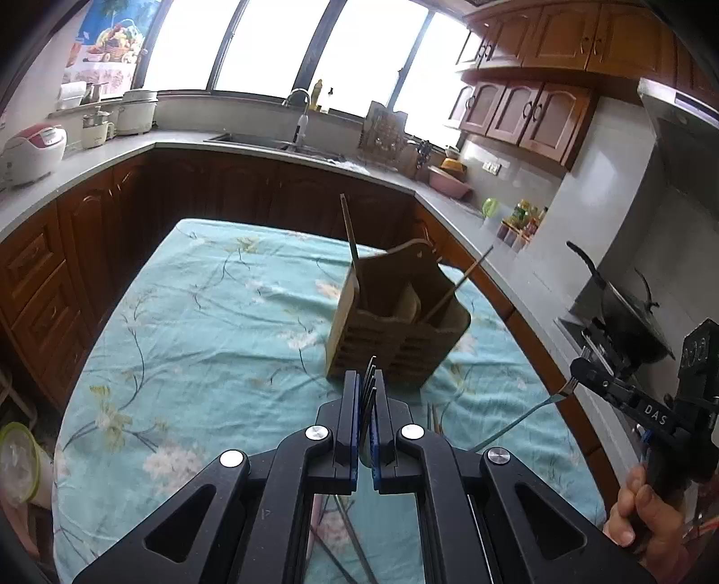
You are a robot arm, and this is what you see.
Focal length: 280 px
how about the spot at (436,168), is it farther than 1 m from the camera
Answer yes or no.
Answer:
yes
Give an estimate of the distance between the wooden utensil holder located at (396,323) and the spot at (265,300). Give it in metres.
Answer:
approx. 0.226 m
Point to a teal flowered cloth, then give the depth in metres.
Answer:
(215,323), 0.346 m
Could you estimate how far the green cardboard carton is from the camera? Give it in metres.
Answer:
no green cardboard carton visible
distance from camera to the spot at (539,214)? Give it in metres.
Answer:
approx. 1.167 m
